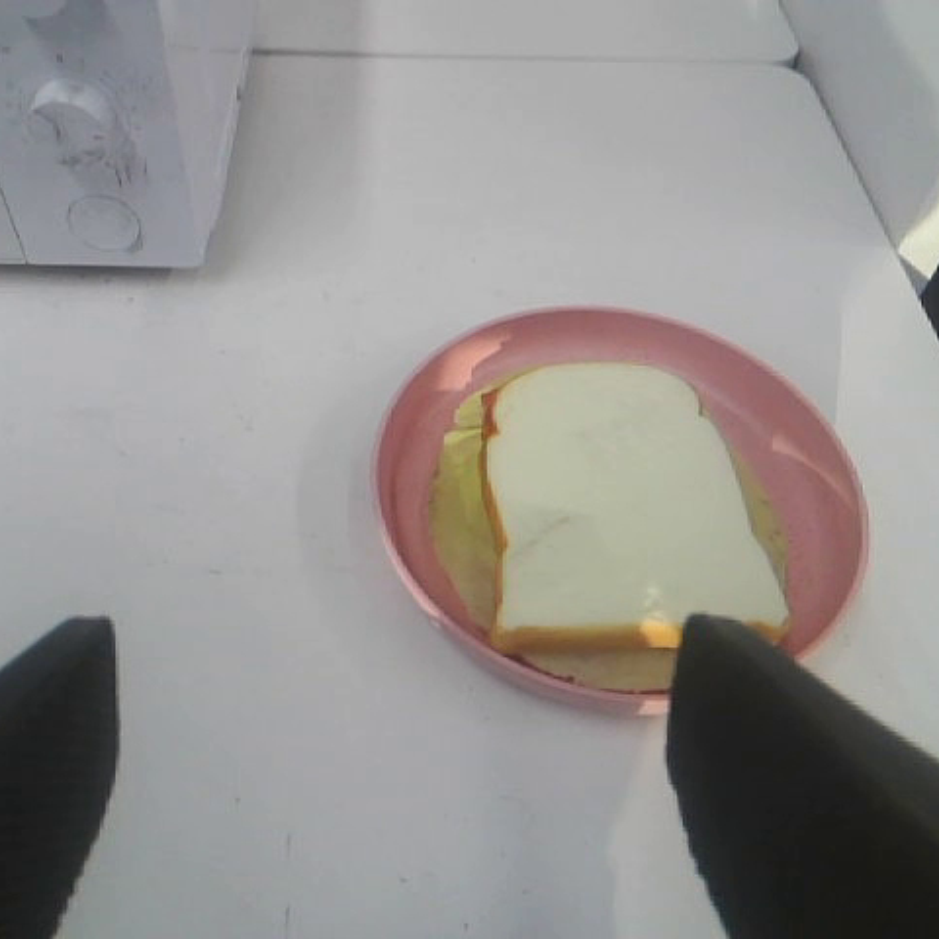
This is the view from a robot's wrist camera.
Operator: Sweeping sideways from the photo's centre, which direction gets you to the round button located at 104,223 before you hit the edge, right or left?
A) right
B) left
Robot: B
Operator: Which half of the photo, left or right, would you crop off to get rid of the round button located at 104,223?
A) left
B) right
Robot: A
